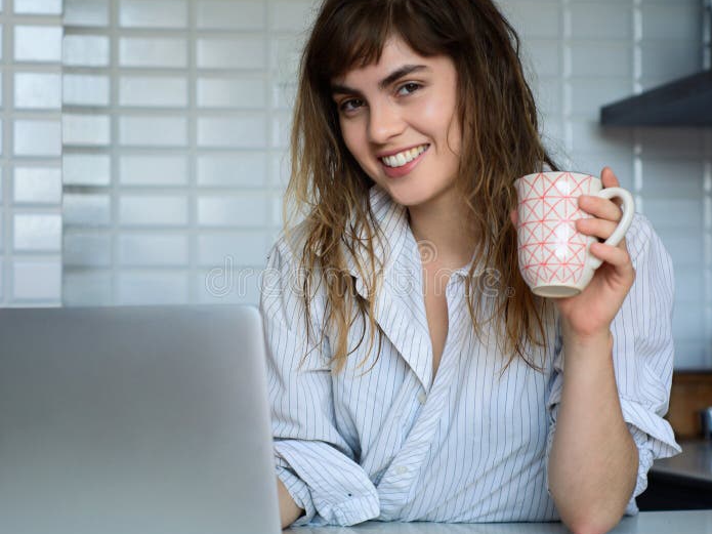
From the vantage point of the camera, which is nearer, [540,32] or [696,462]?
[696,462]

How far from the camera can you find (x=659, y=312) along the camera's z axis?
117 cm

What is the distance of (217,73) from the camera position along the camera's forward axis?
237 cm

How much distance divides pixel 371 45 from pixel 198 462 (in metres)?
0.70

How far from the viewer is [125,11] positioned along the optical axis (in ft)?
7.68

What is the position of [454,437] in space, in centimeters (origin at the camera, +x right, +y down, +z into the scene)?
(13, 22, 124)

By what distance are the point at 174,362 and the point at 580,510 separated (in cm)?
54

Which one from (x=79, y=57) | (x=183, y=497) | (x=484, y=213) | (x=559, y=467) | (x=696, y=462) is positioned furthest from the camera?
(x=79, y=57)

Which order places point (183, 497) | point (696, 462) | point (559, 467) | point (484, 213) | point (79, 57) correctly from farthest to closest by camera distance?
point (79, 57)
point (696, 462)
point (484, 213)
point (559, 467)
point (183, 497)

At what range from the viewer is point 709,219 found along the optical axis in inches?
99.5

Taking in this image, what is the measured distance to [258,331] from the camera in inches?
27.0

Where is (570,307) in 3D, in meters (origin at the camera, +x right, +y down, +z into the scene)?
(0.23, 0.04, 1.03)

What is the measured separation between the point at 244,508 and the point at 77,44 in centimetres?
186

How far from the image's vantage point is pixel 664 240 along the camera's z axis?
8.26 ft

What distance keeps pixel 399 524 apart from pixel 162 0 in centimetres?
165

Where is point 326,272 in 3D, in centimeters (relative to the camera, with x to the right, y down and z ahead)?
(-4, 1, 133)

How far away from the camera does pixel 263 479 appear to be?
70 centimetres

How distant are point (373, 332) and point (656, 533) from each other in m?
0.44

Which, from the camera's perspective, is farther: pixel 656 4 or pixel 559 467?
pixel 656 4

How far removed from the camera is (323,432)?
125 cm

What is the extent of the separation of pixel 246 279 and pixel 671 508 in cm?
114

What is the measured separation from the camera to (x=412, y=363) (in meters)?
1.24
